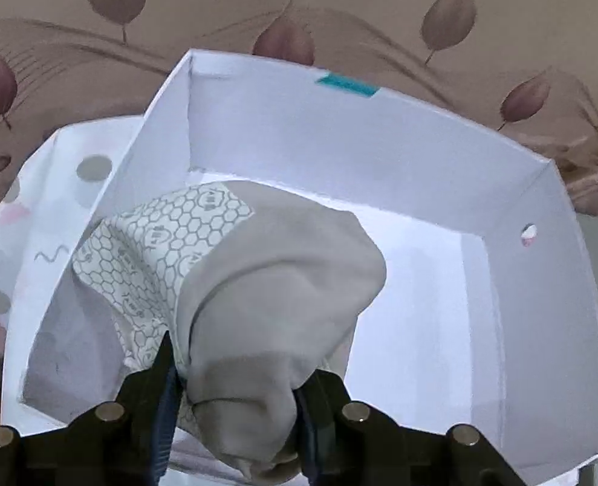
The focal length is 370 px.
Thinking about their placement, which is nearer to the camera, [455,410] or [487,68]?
[455,410]

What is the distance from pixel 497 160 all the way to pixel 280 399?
9.88 inches

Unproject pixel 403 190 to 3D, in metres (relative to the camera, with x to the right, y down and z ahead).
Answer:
(0.085, -0.042, 0.290)

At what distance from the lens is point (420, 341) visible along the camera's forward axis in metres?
0.27

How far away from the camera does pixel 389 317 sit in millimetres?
274

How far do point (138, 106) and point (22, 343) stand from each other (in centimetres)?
25.4

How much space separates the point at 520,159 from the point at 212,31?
27.2 cm

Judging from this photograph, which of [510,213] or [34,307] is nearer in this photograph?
[34,307]

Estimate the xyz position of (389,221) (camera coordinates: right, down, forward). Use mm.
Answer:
(78, -18, 312)

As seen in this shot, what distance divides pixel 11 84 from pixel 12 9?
8.4 centimetres

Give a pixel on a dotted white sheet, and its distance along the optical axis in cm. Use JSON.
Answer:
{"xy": [38, 210], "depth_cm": 24.1}

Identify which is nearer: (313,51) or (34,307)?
(34,307)

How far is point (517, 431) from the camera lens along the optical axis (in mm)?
224

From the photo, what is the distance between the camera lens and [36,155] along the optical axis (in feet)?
0.95

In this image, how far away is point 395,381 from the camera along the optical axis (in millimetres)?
251

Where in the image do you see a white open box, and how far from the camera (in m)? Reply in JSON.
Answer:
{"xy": [546, 307], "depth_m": 0.234}

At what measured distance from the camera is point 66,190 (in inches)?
10.02

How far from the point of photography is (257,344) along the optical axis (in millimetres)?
91

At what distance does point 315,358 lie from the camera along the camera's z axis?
95 mm
